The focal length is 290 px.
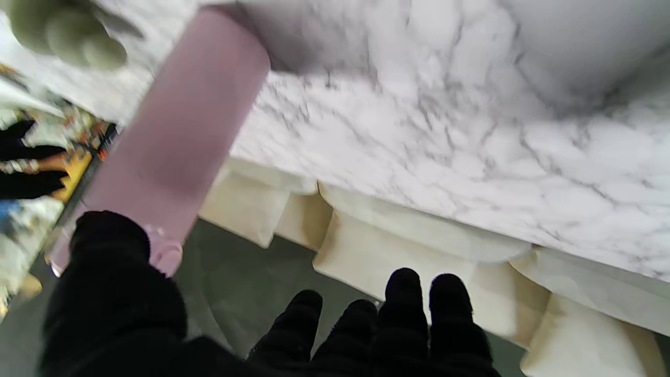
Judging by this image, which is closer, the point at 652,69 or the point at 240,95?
the point at 652,69

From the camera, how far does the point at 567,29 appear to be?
0.117 m

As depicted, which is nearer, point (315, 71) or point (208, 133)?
point (208, 133)

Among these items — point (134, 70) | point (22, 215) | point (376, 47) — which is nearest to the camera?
point (376, 47)

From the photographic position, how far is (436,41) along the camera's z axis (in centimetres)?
14.9

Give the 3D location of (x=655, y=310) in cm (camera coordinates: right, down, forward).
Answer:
(49.6, 16.8, 42.3)

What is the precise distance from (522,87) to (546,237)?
27.5 cm

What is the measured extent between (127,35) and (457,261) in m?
0.596

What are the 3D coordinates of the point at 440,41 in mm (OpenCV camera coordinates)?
(58, -82, 147)

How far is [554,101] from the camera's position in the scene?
0.154 metres

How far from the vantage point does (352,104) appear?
240 millimetres

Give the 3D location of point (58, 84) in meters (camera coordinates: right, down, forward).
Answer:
(-0.646, -0.276, 0.671)

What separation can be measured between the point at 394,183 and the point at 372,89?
0.194m

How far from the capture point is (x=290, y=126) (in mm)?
346

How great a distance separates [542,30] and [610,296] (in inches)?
20.80

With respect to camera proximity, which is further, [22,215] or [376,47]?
[22,215]

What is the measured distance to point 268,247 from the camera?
68.9cm

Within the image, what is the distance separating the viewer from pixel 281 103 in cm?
29.4

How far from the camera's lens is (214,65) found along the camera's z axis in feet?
0.608

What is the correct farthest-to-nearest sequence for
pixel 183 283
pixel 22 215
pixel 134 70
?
pixel 22 215 → pixel 183 283 → pixel 134 70

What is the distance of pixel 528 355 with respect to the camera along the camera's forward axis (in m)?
0.480

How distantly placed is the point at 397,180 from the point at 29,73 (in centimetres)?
93.1

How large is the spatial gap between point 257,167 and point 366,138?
1.626 feet
